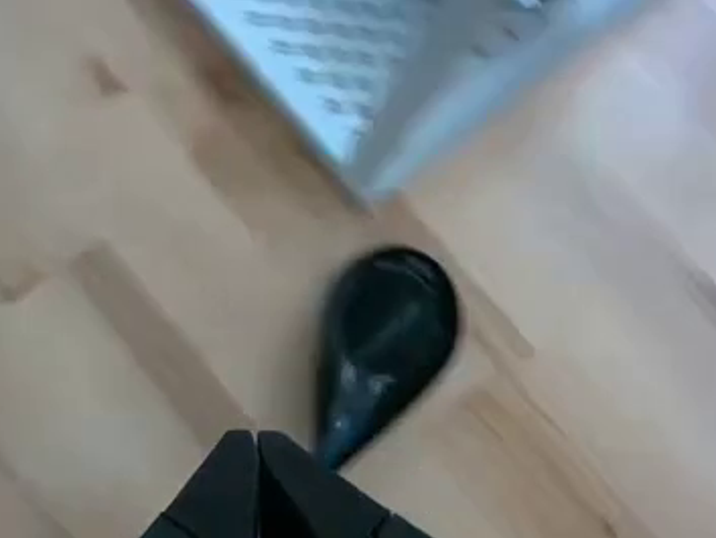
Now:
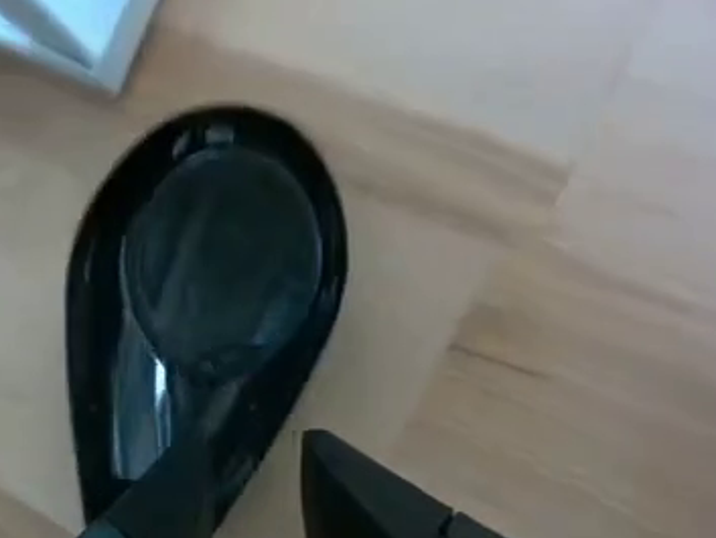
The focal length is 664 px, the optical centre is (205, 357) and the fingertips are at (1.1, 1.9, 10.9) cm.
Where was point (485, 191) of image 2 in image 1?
[504, 342]
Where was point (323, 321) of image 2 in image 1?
[431, 371]
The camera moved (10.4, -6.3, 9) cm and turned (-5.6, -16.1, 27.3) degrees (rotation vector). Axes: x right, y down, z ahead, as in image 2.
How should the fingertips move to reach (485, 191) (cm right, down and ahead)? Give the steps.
Match in image 1: (504, 342)
Lens distortion: small
Corrected for the turn = (504, 342) rotated by (5.6, 16.1, -27.3) degrees = (701, 55)
Shift in x = 701 - 485 = 216 px
Pixels from centre = 701 - 205 = 496 px
Depth = (focal length * move right - pixels from centre * move ahead) / shift = (664 * 10.4 - 496 * 9) / 216 = (6905.6 - 4464) / 216 = 2441.6 / 216 = 11.3 cm
Right of the camera = (x - centre x) * depth / focal length = (485 - 205) * 11.3 / 664 = 4.8 cm
Down from the camera = (y - centre y) * depth / focal length = (191 - 357) * 11.3 / 664 = -2.8 cm
From the fingertips = (right, down, depth) - fingertips = (4.8, -2.8, 11.3) - (1.1, 1.9, 10.9) = (3.7, -4.7, 0.4) cm
Is that point where the fingertips would close? no
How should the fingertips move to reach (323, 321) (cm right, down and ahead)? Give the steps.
Match in image 1: (431, 371)
Lens distortion: small
Corrected for the turn = (431, 371) rotated by (5.6, 16.1, -27.3) degrees = (625, 134)
Shift in x = 625 - 323 = 302 px
Pixels from centre = 625 - 205 = 420 px
Depth = (focal length * move right - pixels from centre * move ahead) / shift = (664 * 10.4 - 420 * 9) / 302 = (6905.6 - 3780) / 302 = 3125.6 / 302 = 10.3 cm
Right of the camera = (x - centre x) * depth / focal length = (323 - 205) * 10.3 / 664 = 1.8 cm
Down from the camera = (y - centre y) * depth / focal length = (321 - 357) * 10.3 / 664 = -0.6 cm
From the fingertips = (right, down, depth) - fingertips = (1.8, -0.6, 10.3) - (1.1, 1.9, 10.9) = (0.7, -2.5, -0.6) cm
Is that point where the fingertips would close? no
